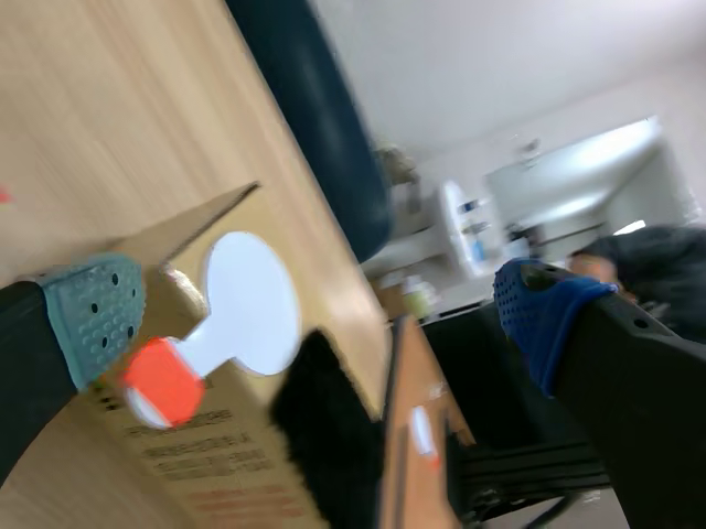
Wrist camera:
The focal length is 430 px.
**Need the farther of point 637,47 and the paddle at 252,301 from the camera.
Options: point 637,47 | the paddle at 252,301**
point 637,47

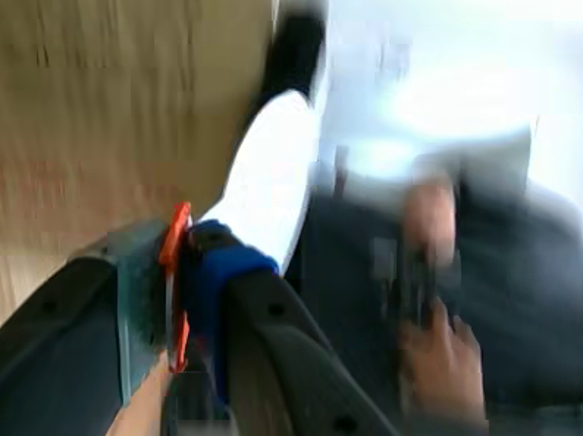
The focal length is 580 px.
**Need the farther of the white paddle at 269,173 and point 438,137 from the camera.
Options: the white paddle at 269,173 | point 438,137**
point 438,137

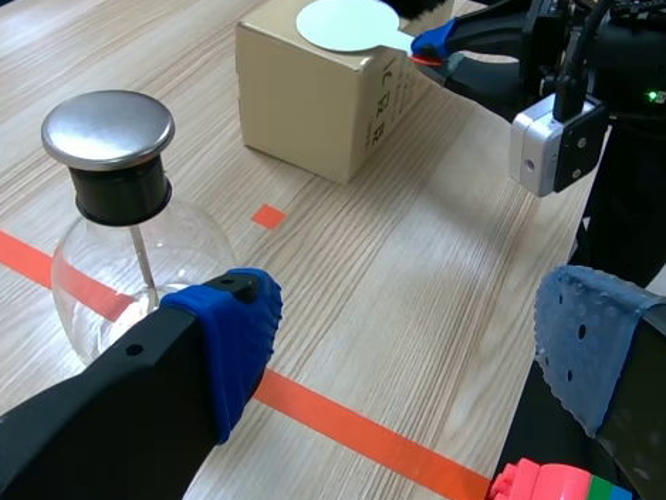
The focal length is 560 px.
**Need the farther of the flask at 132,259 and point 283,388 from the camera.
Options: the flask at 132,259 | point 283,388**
point 283,388

